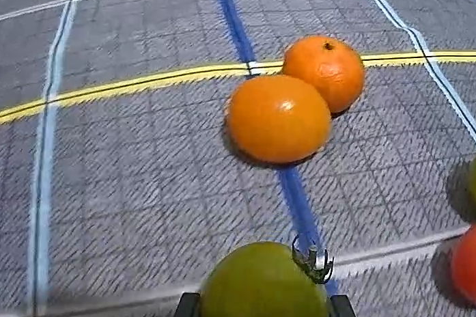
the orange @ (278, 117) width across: 40 mm
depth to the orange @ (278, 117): 151 mm
